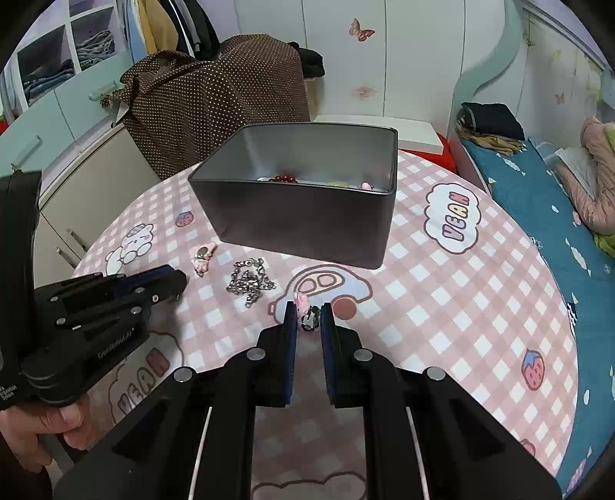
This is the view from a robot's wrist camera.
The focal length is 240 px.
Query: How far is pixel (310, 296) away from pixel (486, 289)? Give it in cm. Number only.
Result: 13.6
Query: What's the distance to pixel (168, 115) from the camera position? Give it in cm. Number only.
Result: 56.1
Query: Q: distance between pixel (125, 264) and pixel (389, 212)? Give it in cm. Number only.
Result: 25.7
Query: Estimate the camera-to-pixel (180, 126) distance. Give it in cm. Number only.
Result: 58.9
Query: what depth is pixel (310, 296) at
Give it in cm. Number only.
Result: 16.1
